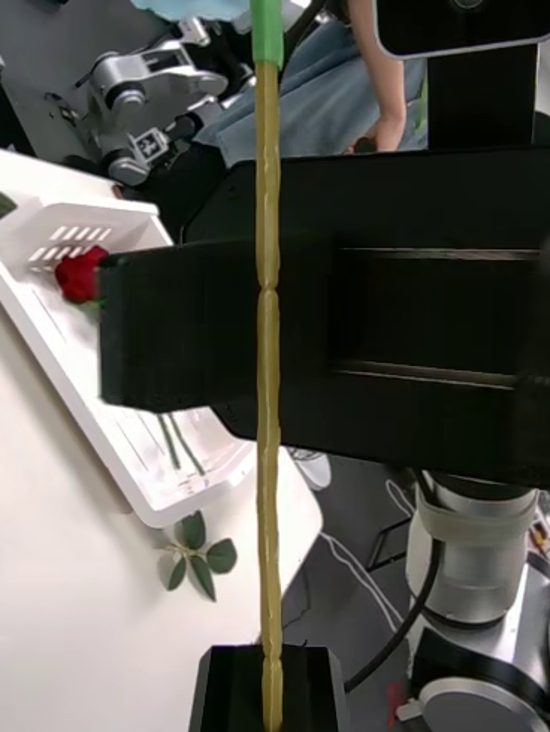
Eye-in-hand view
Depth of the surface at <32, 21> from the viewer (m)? 3.094 m.
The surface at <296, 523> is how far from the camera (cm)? 97.8 cm.
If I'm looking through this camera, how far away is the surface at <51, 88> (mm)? 2861 mm.
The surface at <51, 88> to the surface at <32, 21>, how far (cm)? 56.2 cm.
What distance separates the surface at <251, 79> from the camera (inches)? 83.6 in.
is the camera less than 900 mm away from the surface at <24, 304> Yes.
